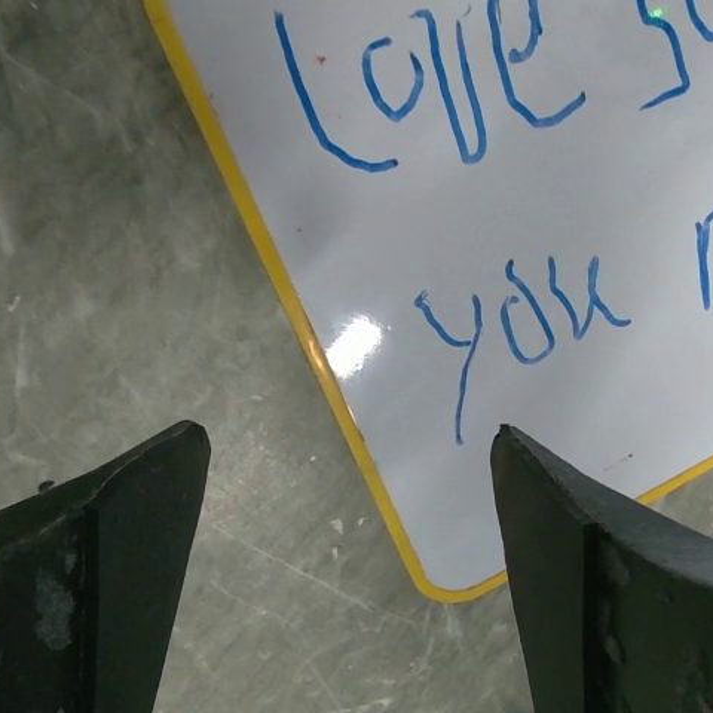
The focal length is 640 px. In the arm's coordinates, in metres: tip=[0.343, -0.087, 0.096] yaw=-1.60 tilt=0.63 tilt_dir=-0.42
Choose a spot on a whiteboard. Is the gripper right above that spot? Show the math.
Whiteboard: at (621, 214)
Going straight down, the gripper lands at: (292, 338)
Offset right in the picture ~ 0.128 m
Offset up in the picture ~ 0.041 m
Picture right, in the arm's axes = (cos(yaw), sin(yaw)) = (cos(-1.60), sin(-1.60)) = (-0.029, -1.000)
Picture up, in the arm's axes = (-sin(yaw), cos(yaw)) = (1.000, -0.029)
Move = offset right * picture right + offset up * picture up = 0.128 * (-0.029, -1.000) + 0.041 * (1.000, -0.029) = (0.037, -0.129) m
New position = tip + move = (0.343, -0.087) + (0.037, -0.129) = (0.380, -0.216) m
Length of the move = sqrt(0.037**2 + (-0.129)**2) = 0.134 m
Lined up (within 0.02 m)? 0.134 >= 0.02, so no
